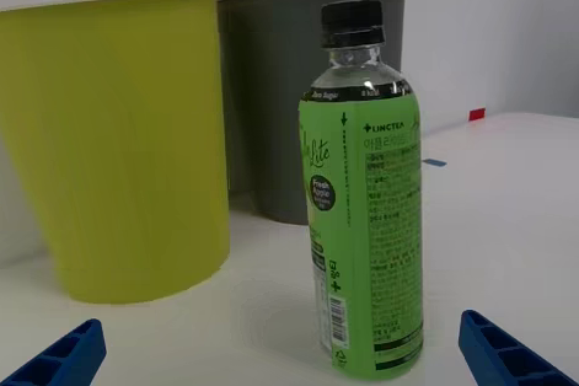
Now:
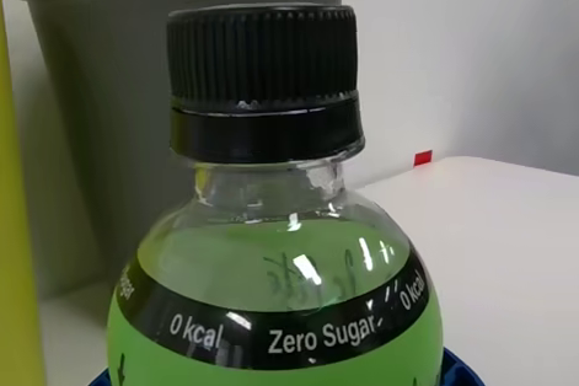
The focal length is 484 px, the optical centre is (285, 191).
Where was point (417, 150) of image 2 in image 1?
[471, 108]
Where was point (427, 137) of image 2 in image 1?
[480, 98]
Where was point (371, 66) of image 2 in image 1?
[430, 40]
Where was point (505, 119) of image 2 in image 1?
[552, 81]
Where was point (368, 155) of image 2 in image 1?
[429, 111]
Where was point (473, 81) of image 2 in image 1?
[520, 49]
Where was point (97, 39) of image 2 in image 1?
[264, 24]
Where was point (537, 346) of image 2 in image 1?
[545, 214]
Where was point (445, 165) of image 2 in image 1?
[496, 120]
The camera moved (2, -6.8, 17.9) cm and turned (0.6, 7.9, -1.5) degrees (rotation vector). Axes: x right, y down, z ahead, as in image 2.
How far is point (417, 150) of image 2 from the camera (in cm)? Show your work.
Same point in image 1: (471, 108)
Lens distortion: small
With the camera's turn undone = (471, 108) rotated by (-0.6, -7.9, 1.5) degrees = (400, 120)
Disparity in y = 120 - 150 = -30 px
Pixels from centre = 120 - 191 = -71 px
Depth = (focal length * move down - pixels from centre * move ahead) / disparity = (484 * (-6.8) - (-71) * 17.9) / (-30) = (-3291.2 - (-1270.9)) / (-30) = -2020.3 / (-30) = 67.3 cm
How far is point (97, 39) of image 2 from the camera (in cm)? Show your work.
Same point in image 1: (264, 24)
Lens distortion: small
With the camera's turn undone = (264, 24) rotated by (-0.6, -7.9, 1.5) degrees = (201, 26)
Disparity in x = 201 - 97 = 104 px
Pixels from centre = 201 - 285 = -84 px
Depth = (focal length * move right - pixels from centre * move ahead) / disparity = (484 * 2 - (-84) * 17.9) / 104 = (968 - (-1503.6)) / 104 = 2471.6 / 104 = 23.8 cm
